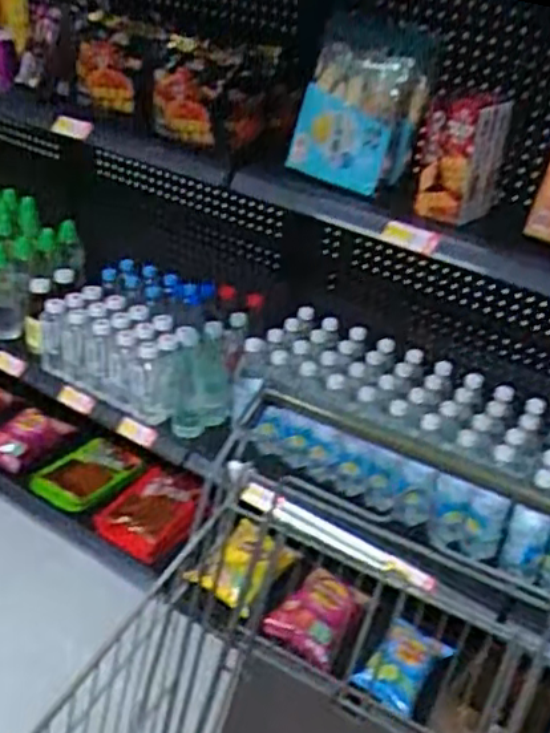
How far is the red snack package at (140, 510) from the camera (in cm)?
173.8
